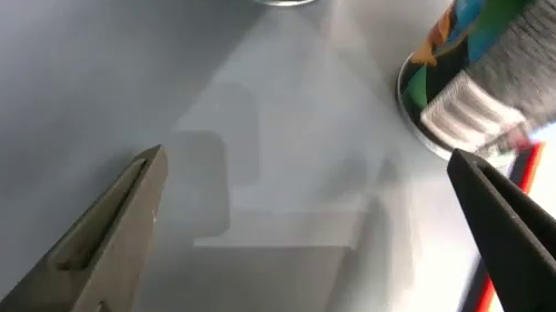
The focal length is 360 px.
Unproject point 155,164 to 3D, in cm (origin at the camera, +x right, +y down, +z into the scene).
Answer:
(-3.9, 0.3, 11.6)

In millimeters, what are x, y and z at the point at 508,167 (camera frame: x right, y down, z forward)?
(105, 5, 164)

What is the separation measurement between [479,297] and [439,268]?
1.9 centimetres

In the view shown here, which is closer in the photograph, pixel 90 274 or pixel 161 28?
pixel 90 274

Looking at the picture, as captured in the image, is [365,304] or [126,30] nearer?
[365,304]

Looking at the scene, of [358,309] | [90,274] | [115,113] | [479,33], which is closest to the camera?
[90,274]

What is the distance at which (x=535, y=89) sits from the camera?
109mm

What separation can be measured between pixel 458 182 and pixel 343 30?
0.323 feet

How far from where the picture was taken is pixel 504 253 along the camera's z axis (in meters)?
0.10

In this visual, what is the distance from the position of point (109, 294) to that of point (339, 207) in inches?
3.66

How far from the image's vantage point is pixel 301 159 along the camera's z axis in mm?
156

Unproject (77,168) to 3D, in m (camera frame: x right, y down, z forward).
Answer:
(-0.082, 0.005, 0.151)

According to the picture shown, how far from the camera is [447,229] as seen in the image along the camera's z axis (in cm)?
14.9

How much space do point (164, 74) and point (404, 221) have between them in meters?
0.12

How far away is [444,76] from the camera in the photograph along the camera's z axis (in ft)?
0.44

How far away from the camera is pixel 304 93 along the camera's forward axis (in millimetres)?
169

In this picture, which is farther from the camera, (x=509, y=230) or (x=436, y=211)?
(x=436, y=211)

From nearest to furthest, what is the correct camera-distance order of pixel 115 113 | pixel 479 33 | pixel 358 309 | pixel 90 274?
pixel 90 274, pixel 479 33, pixel 358 309, pixel 115 113

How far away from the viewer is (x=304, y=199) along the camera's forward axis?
0.15 meters

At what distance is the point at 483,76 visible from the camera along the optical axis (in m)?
0.12

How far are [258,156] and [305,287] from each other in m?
0.06

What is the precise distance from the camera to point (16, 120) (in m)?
0.16

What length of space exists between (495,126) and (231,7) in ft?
0.43
